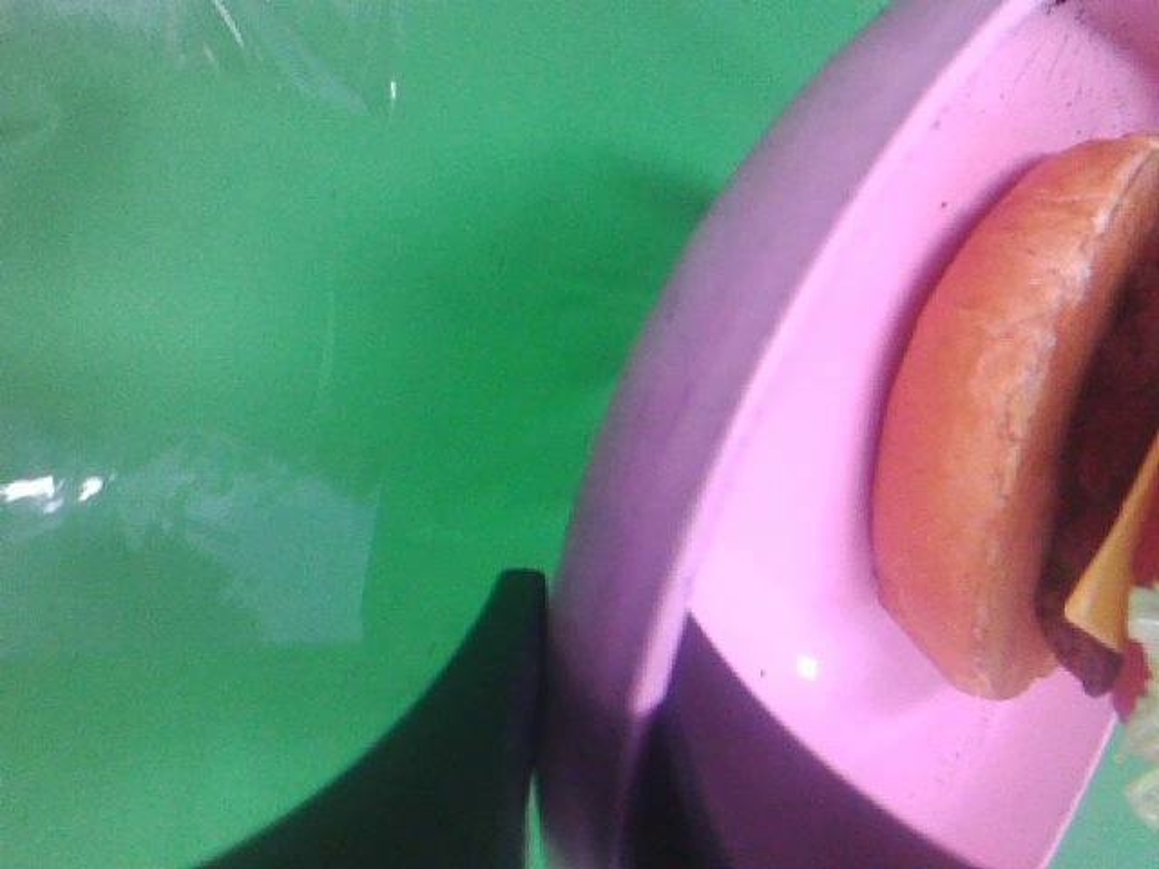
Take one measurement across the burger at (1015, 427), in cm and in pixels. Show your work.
Actual size ≈ 8.7 cm
Endpoints: (1015, 183), (1015, 696)
Size in pixels = 696 − 183 = 513 px
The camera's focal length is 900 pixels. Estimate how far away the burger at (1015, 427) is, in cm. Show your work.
Depth = focal length × actual size ÷ size in pixels = 900 × 8.7 ÷ 513 = 15.3 cm
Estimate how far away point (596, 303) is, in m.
0.27
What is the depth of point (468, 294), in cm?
23.9
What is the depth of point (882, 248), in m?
0.14
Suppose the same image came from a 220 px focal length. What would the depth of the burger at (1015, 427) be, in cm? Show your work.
Depth = focal length × actual size ÷ size in pixels = 220 × 8.7 ÷ 513 = 3.7 cm
